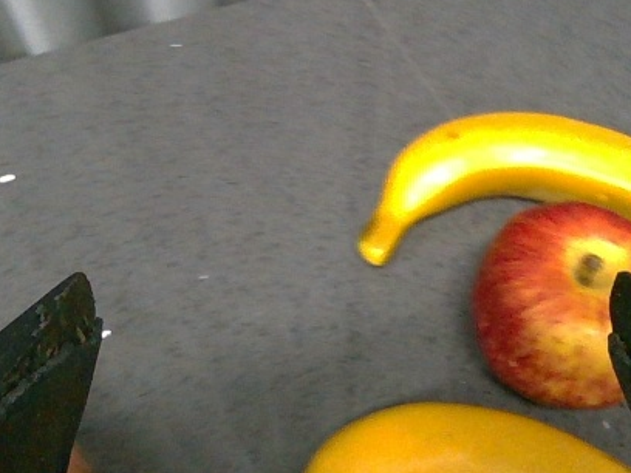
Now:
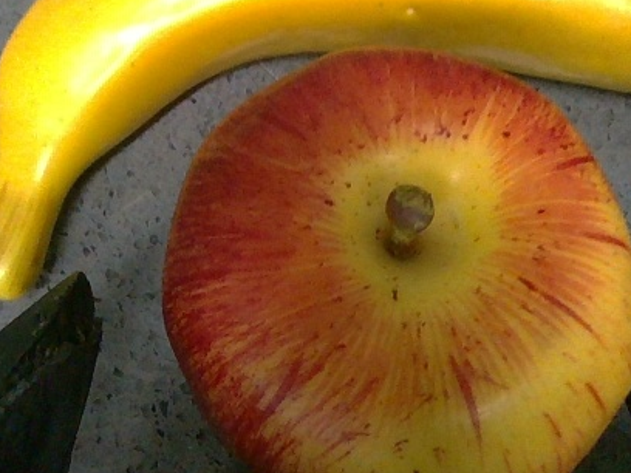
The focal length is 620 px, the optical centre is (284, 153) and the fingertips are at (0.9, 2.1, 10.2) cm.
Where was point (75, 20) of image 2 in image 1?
[442, 151]
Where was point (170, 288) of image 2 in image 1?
[493, 261]
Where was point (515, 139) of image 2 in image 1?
out of view
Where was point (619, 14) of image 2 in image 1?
out of view
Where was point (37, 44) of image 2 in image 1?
[421, 156]
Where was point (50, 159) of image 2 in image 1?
[410, 209]
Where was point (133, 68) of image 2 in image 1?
[464, 180]
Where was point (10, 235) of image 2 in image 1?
[384, 236]
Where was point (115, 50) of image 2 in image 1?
[459, 170]
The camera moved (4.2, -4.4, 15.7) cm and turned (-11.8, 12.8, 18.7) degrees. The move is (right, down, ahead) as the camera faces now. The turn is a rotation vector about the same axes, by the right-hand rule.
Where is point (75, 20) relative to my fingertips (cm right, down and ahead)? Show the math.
Match in image 1: (442, 151)
Lens distortion: small
Corrected for the turn = (442, 151) rotated by (11.8, -12.8, -18.7) degrees = (275, -3)
Parallax in x = 275 - 75 = 200 px
Pixels from centre = 275 - 284 = -9 px
Depth = (focal length · move right - pixels from centre · move ahead) / parallax = (620 · 4.2 - (-9) · 15.7) / 200 = (2604 - (-141.3)) / 200 = 2745.3 / 200 = 13.7 cm
Right of the camera = (x - centre x) · depth / focal length = (75 - 284) · 13.7 / 620 = -4.6 cm
Down from the camera = (y - centre y) · depth / focal length = (20 - 153) · 13.7 / 620 = -2.9 cm
From the fingertips = (right, down, depth) - fingertips = (-4.6, -2.9, 13.7) - (0.9, 2.1, 10.2) = (-5.5, -5.0, 3.5) cm
Between the fingers? no
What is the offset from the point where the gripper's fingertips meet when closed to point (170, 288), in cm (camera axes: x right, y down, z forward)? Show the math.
Match in image 1: (493, 261)
Lens distortion: small
Corrected for the turn = (493, 261) rotated by (11.8, -12.8, -18.7) degrees = (350, 85)
Parallax in y = 85 - 288 = -203 px
Pixels from centre = 85 - 153 = -68 px
Depth = (focal length · move down - pixels from centre · move ahead) / parallax = (620 · (-4.4) - (-68) · 15.7) / (-203) = (-2728 - (-1067.6)) / (-203) = -1660.4 / (-203) = 8.2 cm
Right of the camera = (x - centre x) · depth / focal length = (170 - 284) · 8.2 / 620 = -1.5 cm
Down from the camera = (y - centre y) · depth / focal length = (288 - 153) · 8.2 / 620 = 1.8 cm
From the fingertips = (right, down, depth) - fingertips = (-1.5, 1.8, 8.2) - (0.9, 2.1, 10.2) = (-2.4, -0.3, -2.0) cm
Between the fingers? maybe
